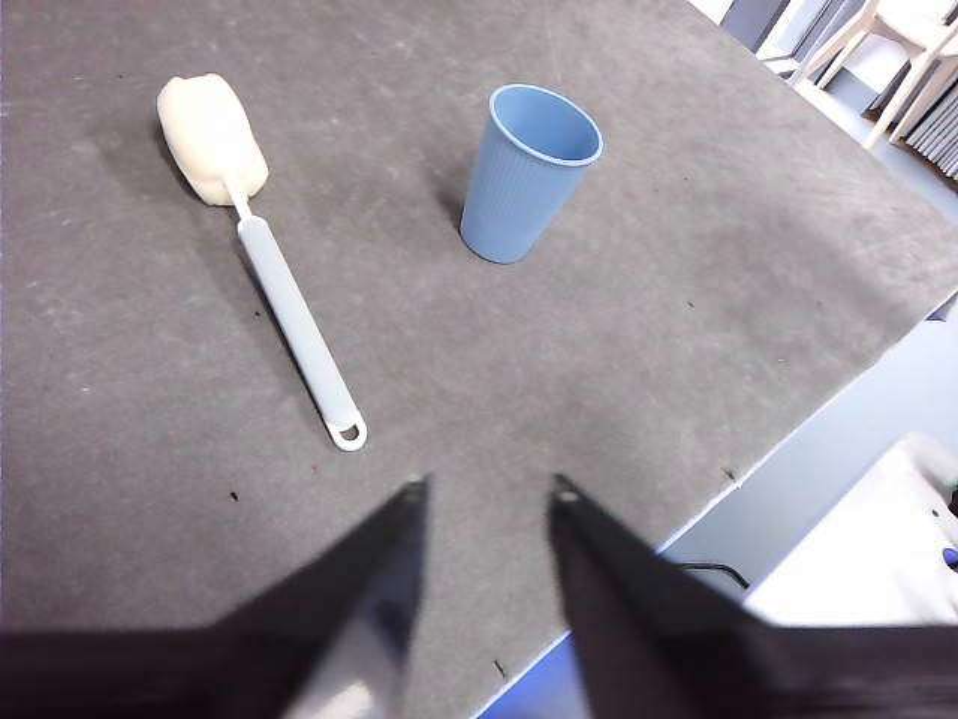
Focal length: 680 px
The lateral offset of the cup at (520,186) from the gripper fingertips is 2.0 centimetres to the right.
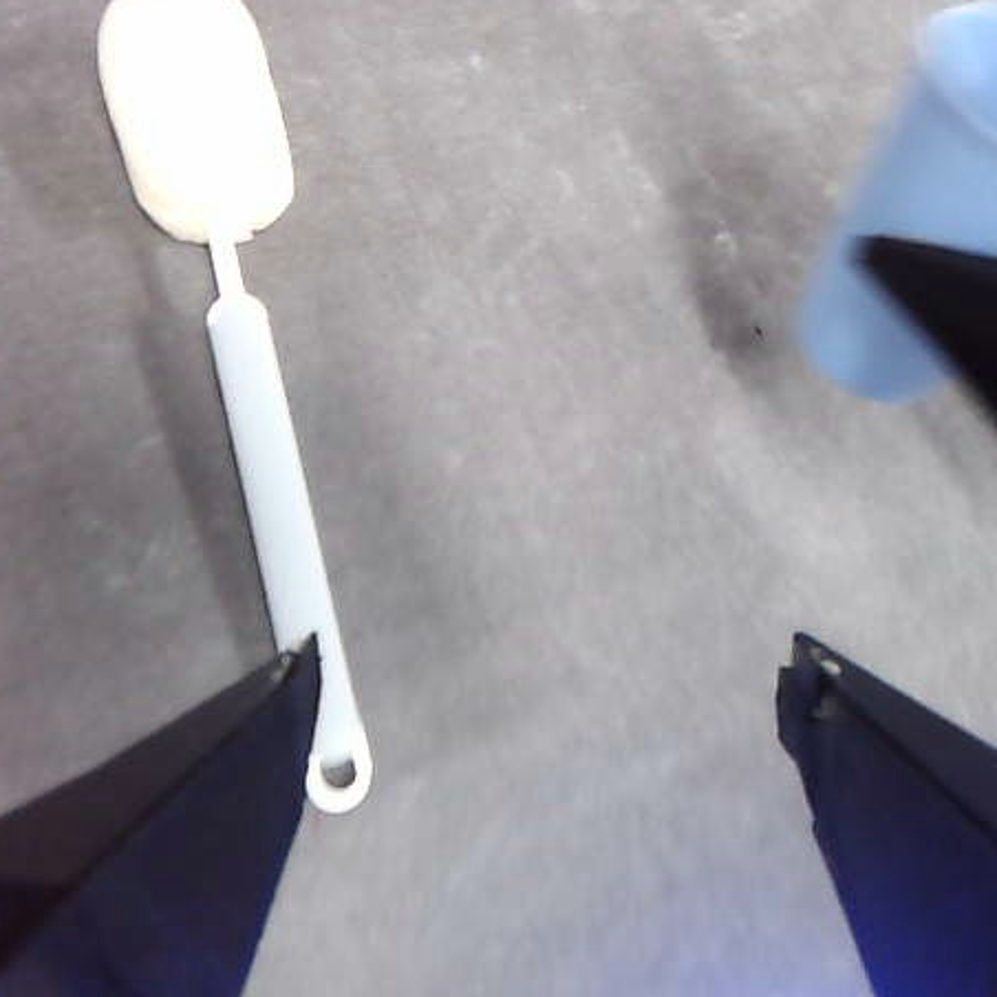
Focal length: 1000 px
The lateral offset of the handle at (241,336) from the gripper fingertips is 10.3 centimetres to the left.
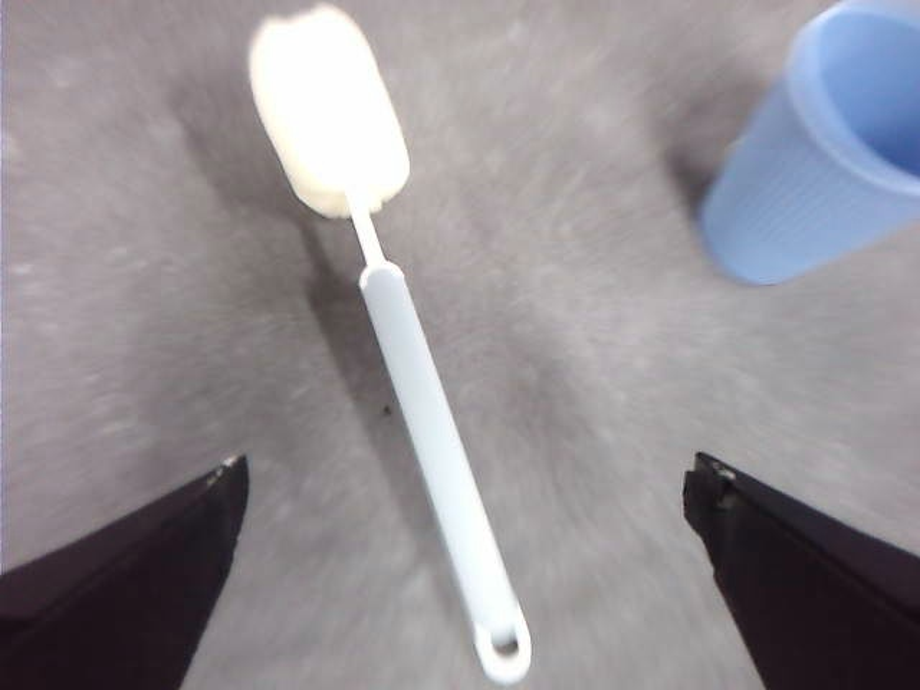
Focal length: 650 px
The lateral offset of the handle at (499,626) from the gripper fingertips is 1.1 centimetres to the right.
